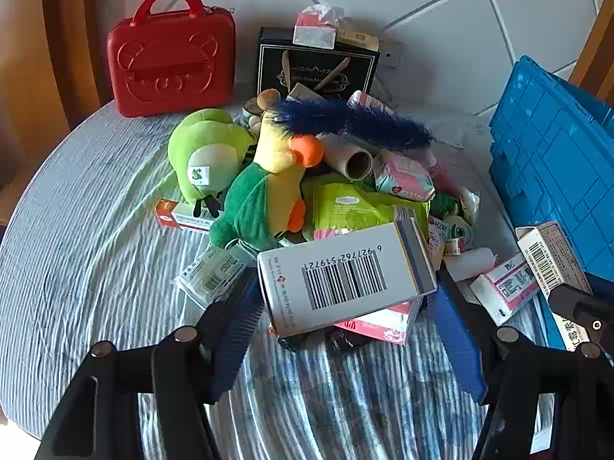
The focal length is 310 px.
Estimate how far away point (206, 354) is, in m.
0.07
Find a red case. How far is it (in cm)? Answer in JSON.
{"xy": [172, 59], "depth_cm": 53.1}
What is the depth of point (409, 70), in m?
0.83
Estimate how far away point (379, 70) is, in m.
0.82
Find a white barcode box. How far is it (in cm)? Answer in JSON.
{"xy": [344, 279], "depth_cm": 10.1}
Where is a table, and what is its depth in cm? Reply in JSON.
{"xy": [85, 236], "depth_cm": 38.0}
